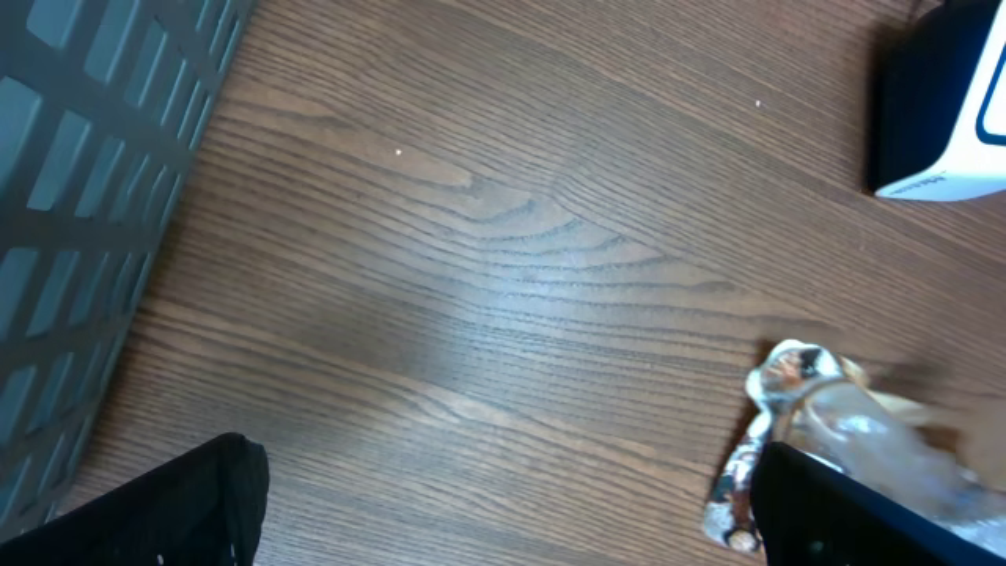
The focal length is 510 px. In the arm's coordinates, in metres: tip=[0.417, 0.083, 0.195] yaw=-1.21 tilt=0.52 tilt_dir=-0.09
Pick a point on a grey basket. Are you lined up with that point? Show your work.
Grey basket: at (113, 63)
Going straight down, the gripper lands at: (417, 345)
Error right in the picture ≈ -0.092 m
Error up in the picture ≈ 0.093 m
Picture right, in the arm's axes = (cos(yaw), sin(yaw)) = (cos(-1.21), sin(-1.21)) = (0.353, -0.936)
Picture up, in the arm's axes = (-sin(yaw), cos(yaw)) = (0.936, 0.353)
Move = error right * picture right + error up * picture up = -0.092 * (0.353, -0.936) + 0.093 * (0.936, 0.353) = (0.055, 0.119) m
Target = tip + move = (0.417, 0.083) + (0.055, 0.119) = (0.472, 0.202) m
Length of the move = sqrt(0.055^2 + 0.119^2) = 0.131 m
Lined up (within 0.02 m)? 0.131 >= 0.02, so no
